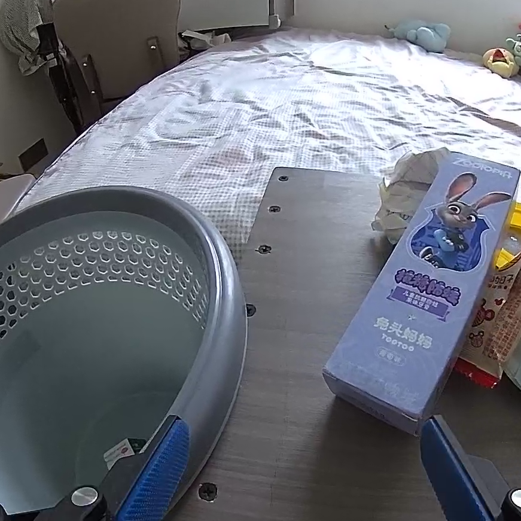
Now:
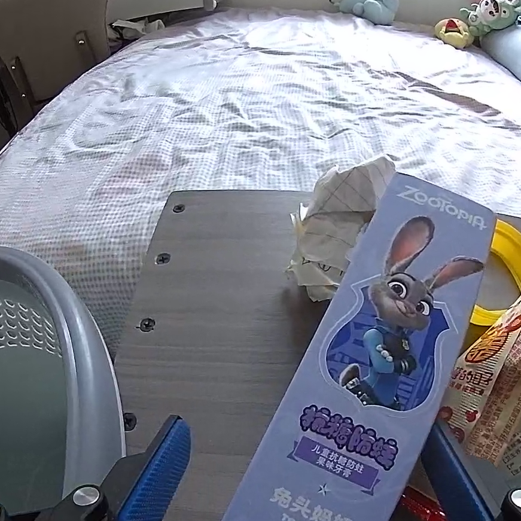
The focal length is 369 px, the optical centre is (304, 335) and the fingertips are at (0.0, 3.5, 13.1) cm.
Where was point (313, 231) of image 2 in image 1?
[395, 193]
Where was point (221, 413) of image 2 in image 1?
[320, 310]
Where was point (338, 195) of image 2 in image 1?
[414, 169]
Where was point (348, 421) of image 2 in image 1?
[426, 277]
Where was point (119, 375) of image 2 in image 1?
[242, 282]
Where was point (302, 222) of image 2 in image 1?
[386, 188]
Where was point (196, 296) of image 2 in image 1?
[302, 236]
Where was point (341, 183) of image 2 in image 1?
[416, 161]
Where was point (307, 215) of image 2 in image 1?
[391, 182]
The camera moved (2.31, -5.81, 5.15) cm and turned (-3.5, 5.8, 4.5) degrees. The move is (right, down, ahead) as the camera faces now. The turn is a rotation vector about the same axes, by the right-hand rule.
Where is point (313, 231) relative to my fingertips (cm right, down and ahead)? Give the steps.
Same point in image 1: (395, 193)
Lens distortion: too large to triangulate
Estimated depth ≈ 16.1 cm
Right of the camera ≈ 0.4 cm
Down from the camera ≈ -4.7 cm
From the fingertips = (right, down, depth) - fingertips = (0.4, -4.7, 16.1) - (0.0, 3.5, 13.1) = (0.4, -8.2, 3.0) cm
Is that point where the fingertips would close? no
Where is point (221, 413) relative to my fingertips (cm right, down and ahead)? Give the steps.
Same point in image 1: (320, 310)
Lens distortion: small
With the camera's turn undone = (320, 310) rotated by (3.5, -5.8, -4.5) degrees = (280, 287)
Shift in y = 287 - 413 = -126 px
Pixels from centre = 287 - 335 = -48 px
Depth = (focal length × move down - pixels from centre × move ahead) / shift = (369 × (-5.81) - (-48) × 5.15) / (-126) = (-2143.89 - (-247.2)) / (-126) = -1896.69 / (-126) = 15.1 cm
Right of the camera ≈ -3.5 cm
Down from the camera ≈ 3.3 cm
From the fingertips = (right, down, depth) - fingertips = (-3.5, 3.3, 15.1) - (0.0, 3.5, 13.1) = (-3.5, -0.2, 2.0) cm
Is that point where the fingertips would close? no
